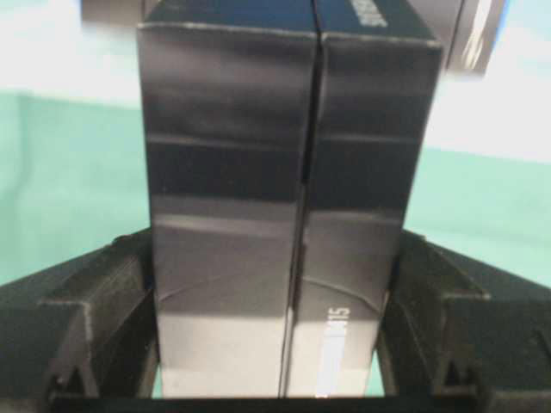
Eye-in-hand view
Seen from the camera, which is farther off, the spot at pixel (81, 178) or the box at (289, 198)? My answer is the spot at pixel (81, 178).
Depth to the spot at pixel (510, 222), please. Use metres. 0.442 metres or so.
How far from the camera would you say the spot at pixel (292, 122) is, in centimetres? Roughly 9.7 centimetres from the viewpoint.
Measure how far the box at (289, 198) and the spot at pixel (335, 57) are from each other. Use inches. That's roughly 1.1 inches.
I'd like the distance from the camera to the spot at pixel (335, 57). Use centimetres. Looks like 9.1 centimetres.
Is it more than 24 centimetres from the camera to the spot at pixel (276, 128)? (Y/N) N
